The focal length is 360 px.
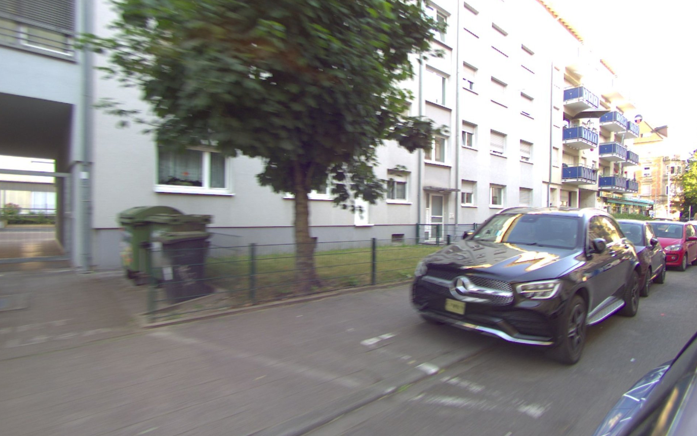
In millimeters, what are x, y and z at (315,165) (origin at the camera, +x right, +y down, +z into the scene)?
(-582, -875, 6284)

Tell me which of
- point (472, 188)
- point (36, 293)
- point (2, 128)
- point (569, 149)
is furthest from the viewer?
point (569, 149)

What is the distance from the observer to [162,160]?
934 cm

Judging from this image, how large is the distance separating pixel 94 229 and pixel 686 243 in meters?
16.2

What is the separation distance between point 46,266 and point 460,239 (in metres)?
9.47

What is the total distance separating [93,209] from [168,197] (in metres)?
1.60

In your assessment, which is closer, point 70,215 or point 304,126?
point 304,126

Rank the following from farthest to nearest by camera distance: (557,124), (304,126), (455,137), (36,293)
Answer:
1. (557,124)
2. (455,137)
3. (36,293)
4. (304,126)

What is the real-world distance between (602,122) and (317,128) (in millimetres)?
36235

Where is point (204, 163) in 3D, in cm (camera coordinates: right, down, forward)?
(-391, -142, 978)

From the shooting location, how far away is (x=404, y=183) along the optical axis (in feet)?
50.6

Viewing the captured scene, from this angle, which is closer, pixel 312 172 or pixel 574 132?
pixel 312 172

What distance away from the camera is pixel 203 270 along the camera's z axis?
546 centimetres

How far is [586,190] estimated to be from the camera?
3311 cm

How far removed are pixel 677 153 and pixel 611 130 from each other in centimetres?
5067

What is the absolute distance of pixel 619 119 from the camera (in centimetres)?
3178

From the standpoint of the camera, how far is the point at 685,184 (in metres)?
68.0

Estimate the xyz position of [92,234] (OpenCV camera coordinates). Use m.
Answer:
(-5.77, 0.35, 8.09)

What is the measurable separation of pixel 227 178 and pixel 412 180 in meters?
7.91

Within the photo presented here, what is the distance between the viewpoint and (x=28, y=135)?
11.2 metres

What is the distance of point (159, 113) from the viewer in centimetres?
586

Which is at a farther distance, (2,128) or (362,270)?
(2,128)

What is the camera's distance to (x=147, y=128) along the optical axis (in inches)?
204
